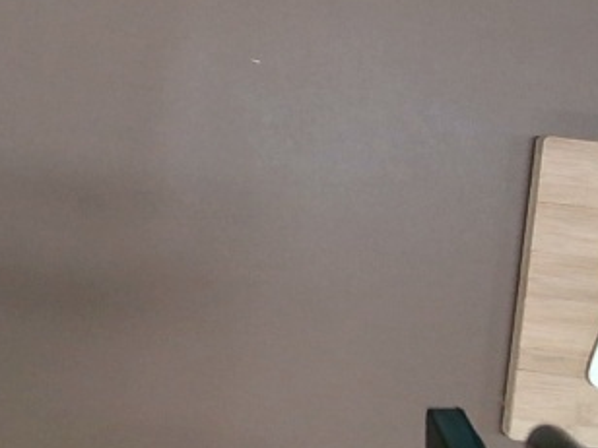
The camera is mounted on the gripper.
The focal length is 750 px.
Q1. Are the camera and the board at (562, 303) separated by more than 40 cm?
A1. Yes.

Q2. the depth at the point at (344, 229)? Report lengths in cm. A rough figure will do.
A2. 60

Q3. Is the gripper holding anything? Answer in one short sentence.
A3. No, the gripper doesn't appear to be holding anything.

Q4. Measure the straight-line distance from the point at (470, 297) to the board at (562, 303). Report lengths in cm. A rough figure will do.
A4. 7

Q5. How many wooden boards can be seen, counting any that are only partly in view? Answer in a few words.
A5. One wooden board

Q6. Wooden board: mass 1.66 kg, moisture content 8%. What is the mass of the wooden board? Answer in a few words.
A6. 1.66 kg

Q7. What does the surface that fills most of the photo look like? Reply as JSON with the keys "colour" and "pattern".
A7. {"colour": "greyish brown", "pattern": "plain"}

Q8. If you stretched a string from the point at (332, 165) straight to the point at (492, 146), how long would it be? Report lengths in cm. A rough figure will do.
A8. 13

